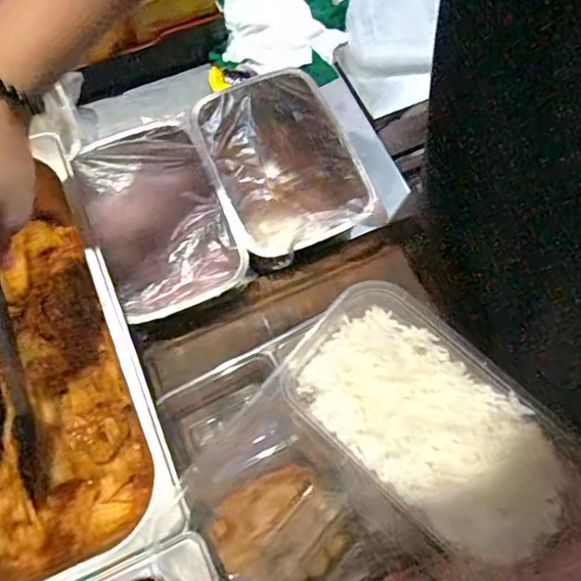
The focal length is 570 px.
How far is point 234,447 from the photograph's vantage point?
47.8 cm

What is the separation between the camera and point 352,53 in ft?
2.162

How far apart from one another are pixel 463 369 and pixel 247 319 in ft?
0.701

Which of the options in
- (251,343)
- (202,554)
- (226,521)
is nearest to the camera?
(202,554)

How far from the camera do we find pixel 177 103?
64.9 cm

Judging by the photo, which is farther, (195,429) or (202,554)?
(195,429)

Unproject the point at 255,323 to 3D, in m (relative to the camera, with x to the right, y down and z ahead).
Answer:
(-0.032, 0.029, 0.516)

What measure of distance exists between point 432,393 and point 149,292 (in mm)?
249

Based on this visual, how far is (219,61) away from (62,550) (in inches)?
20.14

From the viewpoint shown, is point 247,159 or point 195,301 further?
point 247,159

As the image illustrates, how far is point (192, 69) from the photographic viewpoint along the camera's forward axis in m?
0.645

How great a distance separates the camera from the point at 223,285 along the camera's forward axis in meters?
0.493

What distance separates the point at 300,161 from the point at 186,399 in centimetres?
24.4

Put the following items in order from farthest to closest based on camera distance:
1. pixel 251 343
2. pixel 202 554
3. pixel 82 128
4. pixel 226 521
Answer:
pixel 82 128 > pixel 251 343 > pixel 226 521 > pixel 202 554

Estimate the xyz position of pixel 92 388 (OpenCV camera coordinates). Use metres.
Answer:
(-0.169, 0.083, 0.494)

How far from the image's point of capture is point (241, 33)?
0.654 meters

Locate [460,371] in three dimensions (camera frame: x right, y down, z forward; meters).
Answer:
(0.105, 0.049, 0.364)

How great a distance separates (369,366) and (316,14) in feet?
1.564

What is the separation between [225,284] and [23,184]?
20.7cm

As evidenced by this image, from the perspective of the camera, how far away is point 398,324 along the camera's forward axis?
14.85 inches

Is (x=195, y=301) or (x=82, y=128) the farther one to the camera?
(x=82, y=128)

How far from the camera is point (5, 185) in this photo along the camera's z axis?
0.315m

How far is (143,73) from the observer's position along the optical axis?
0.635 meters
